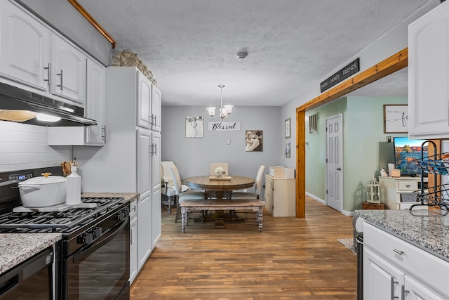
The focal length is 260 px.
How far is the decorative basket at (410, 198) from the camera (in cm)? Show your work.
Opposite edges: (400, 198), (417, 198)
Physical span ≈ 31.0 cm
Apparent span = 417 - 400 = 17 px
Depth = focal length × physical span / apparent span = 260 × 31.0 / 17 = 474.1 cm
